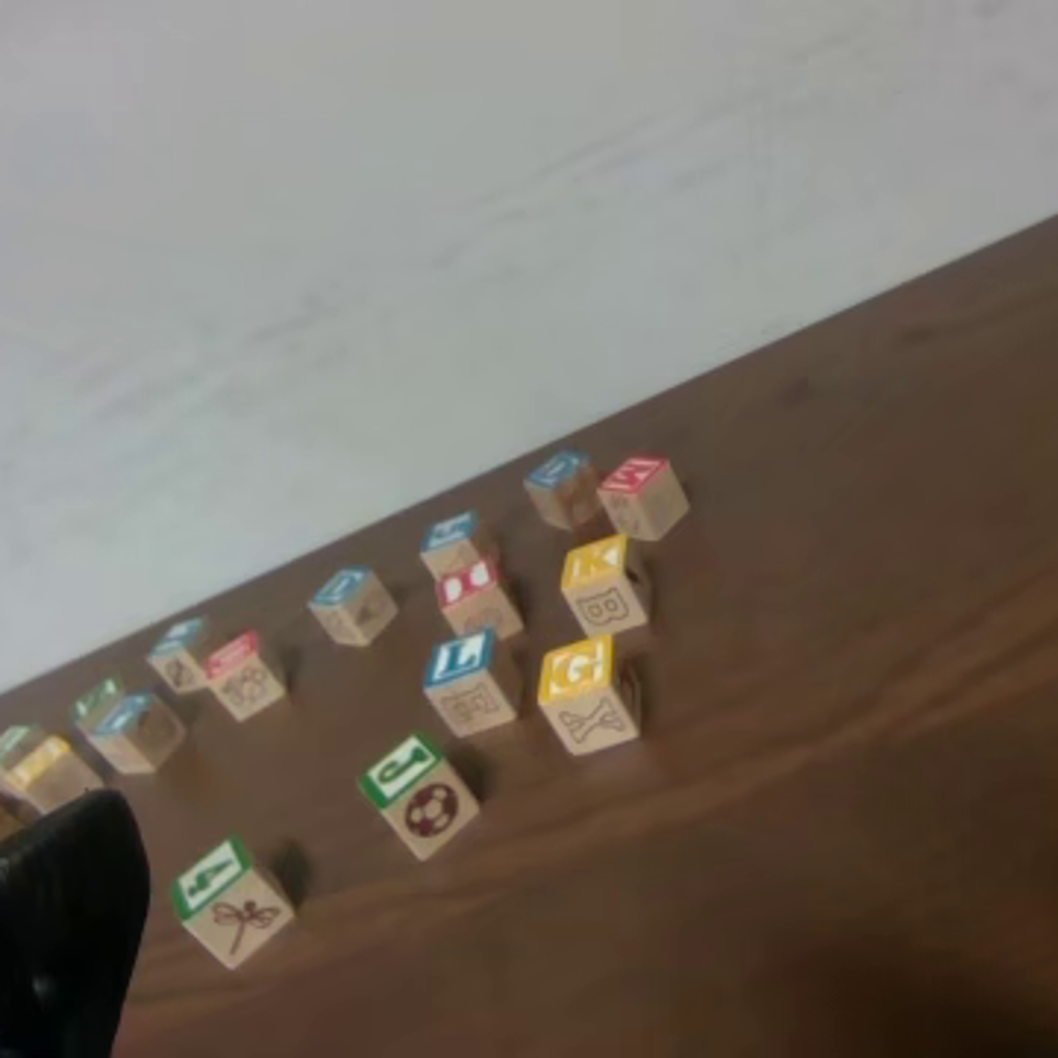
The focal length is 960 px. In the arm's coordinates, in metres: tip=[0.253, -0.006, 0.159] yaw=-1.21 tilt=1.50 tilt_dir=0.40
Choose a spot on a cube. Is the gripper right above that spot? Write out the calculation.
Cube: pixel (230, 900)
Spot straight below the gripper: below the image
Gap right in the image ≈ -0.219 m
Gap up in the image ≈ 0.170 m
Image right, in the arm's axes = (cos(yaw), sin(yaw)) = (cos(-1.21), sin(-1.21)) = (0.353, -0.936)
Image up, in the arm's axes = (-sin(yaw), cos(yaw)) = (0.936, 0.353)
Move = gap right × image right + gap up × image up = -0.219 × (0.353, -0.936) + 0.170 × (0.936, 0.353) = (0.082, 0.265) m
New position = tip + move = (0.253, -0.006) + (0.082, 0.265) = (0.335, 0.259) m
Length of the move = √(0.082² + 0.265²) = 0.277 m
Lined up (within 0.02 m)? 0.277 ≥ 0.02, so no
